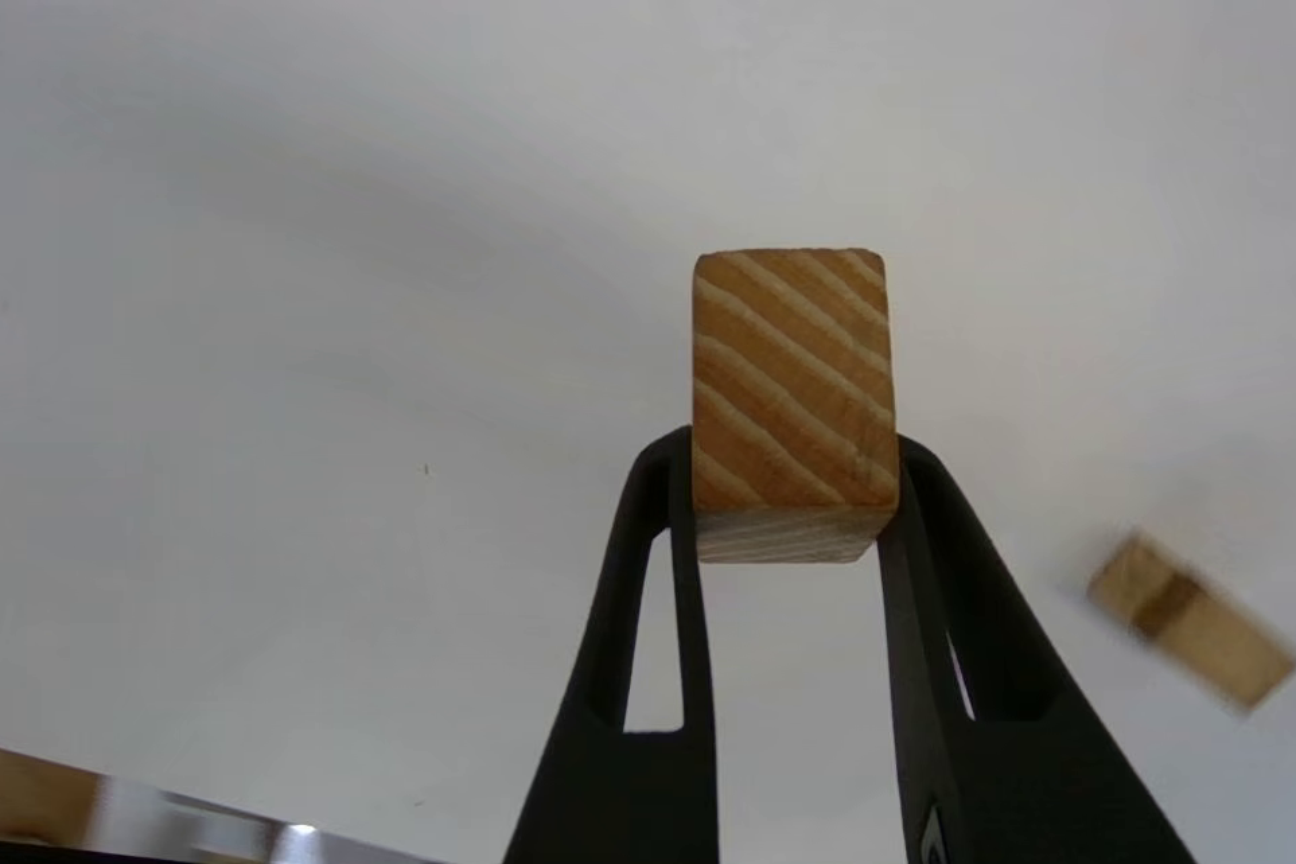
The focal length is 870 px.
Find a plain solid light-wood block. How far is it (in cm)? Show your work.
Position in the image: (792, 390)
Endpoints: (693, 406), (894, 406)
Size in pixels = 894 - 693 = 201 px
Actual size ≈ 2.5 cm
Distance = focal length · actual size / size in pixels = 870 · 2.5 / 201 = 10.8 cm
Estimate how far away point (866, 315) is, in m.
0.112
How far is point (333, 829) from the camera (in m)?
0.344
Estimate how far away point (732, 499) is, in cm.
10.5
